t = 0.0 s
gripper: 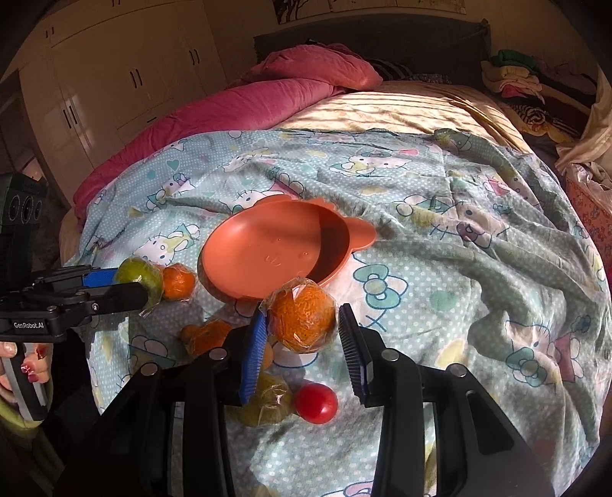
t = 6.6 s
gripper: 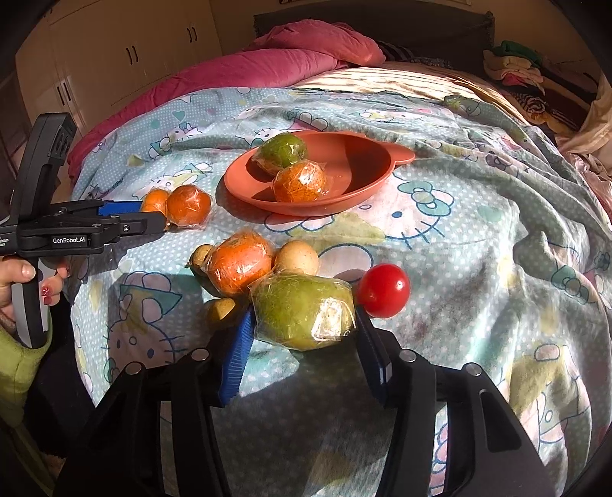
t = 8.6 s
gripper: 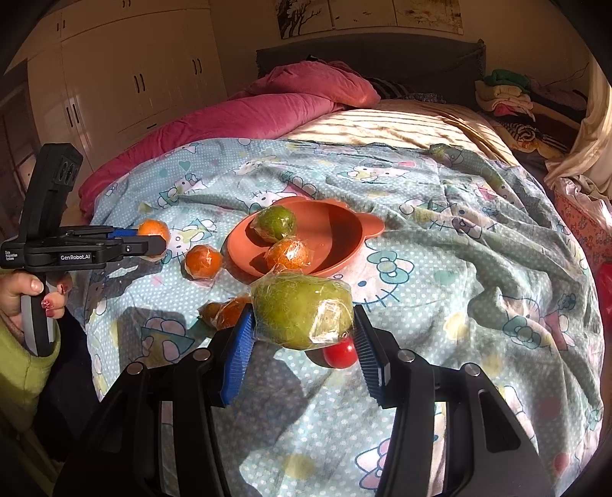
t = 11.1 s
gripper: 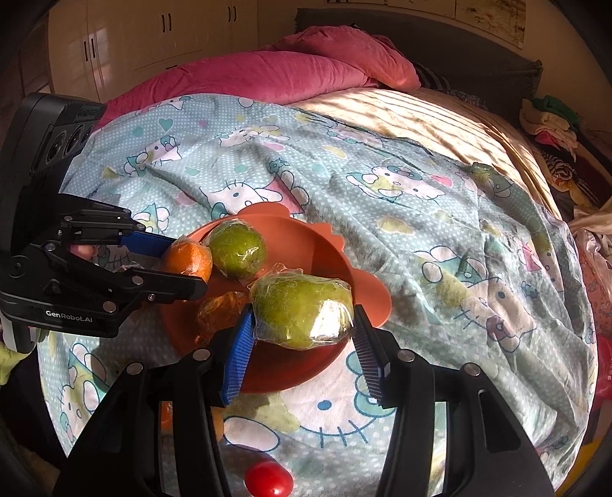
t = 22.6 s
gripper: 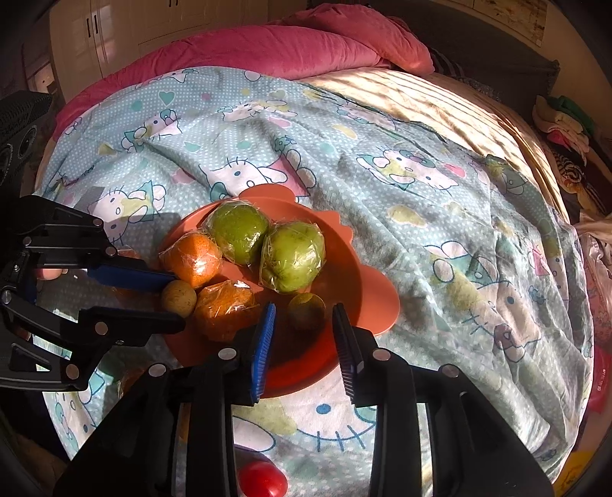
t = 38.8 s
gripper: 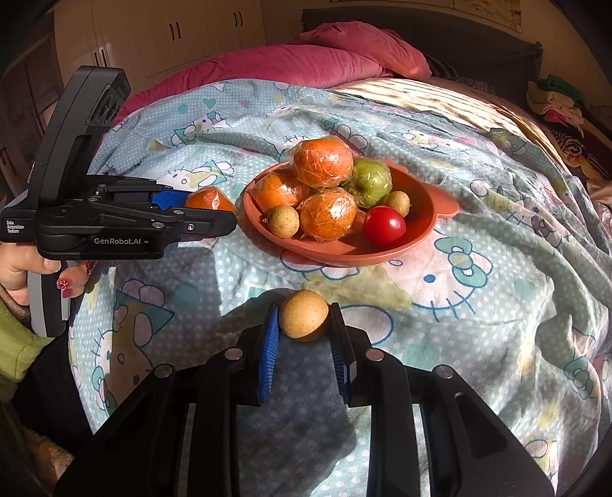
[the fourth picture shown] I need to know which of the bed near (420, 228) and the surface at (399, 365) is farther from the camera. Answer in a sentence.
Checking the bed near (420, 228) against the surface at (399, 365), the farther from the camera turns out to be the bed near (420, 228).
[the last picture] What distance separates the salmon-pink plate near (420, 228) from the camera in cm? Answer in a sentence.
Looking through the camera, the salmon-pink plate near (420, 228) is about 13.2 cm away.
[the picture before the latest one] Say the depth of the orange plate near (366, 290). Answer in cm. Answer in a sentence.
From the lens, the orange plate near (366, 290) is about 13.3 cm away.
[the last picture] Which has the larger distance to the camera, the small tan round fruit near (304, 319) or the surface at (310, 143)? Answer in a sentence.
Checking the small tan round fruit near (304, 319) against the surface at (310, 143), the farther from the camera turns out to be the surface at (310, 143).
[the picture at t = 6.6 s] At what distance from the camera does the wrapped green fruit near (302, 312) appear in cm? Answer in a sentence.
Along the camera's viewing axis, the wrapped green fruit near (302, 312) is 9.6 cm out.
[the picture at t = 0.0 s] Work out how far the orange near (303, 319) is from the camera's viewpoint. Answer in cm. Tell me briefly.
The orange near (303, 319) is at a depth of 10.4 cm.
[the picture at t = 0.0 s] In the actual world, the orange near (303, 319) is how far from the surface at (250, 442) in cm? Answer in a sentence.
The real-world distance between the orange near (303, 319) and the surface at (250, 442) is approximately 10.1 cm.
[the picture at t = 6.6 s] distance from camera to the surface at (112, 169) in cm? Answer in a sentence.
The distance from the camera to the surface at (112, 169) is 28.9 cm.
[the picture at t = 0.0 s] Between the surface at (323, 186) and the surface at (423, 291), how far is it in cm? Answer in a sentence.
The Euclidean distance from the surface at (423, 291) to the surface at (323, 186) measures 16.6 cm.
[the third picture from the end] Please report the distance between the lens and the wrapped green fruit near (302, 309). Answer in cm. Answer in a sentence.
Relative to the camera, the wrapped green fruit near (302, 309) sits at a depth of 9.7 cm.
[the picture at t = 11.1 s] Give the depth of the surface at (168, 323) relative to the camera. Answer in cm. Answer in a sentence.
Seen from the camera, the surface at (168, 323) lies at a depth of 13.3 cm.
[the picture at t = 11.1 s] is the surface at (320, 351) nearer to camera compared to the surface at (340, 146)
yes
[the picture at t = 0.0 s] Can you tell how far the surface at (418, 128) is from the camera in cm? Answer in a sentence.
The picture puts the surface at (418, 128) at a depth of 43.6 cm.
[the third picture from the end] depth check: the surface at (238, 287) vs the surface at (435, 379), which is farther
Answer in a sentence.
When the surface at (238, 287) and the surface at (435, 379) are compared by camera distance, the farther is the surface at (238, 287).
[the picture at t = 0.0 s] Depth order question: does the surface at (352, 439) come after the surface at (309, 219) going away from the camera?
no
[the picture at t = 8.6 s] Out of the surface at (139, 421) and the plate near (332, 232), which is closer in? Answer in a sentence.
When the surface at (139, 421) and the plate near (332, 232) are compared by distance to the camera, the closer is the surface at (139, 421).
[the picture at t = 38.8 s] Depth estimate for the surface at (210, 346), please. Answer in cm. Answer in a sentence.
The estimated depth of the surface at (210, 346) from the camera is 12.0 cm.
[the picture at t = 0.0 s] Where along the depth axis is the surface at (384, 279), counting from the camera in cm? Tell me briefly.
The surface at (384, 279) is at a depth of 17.5 cm.
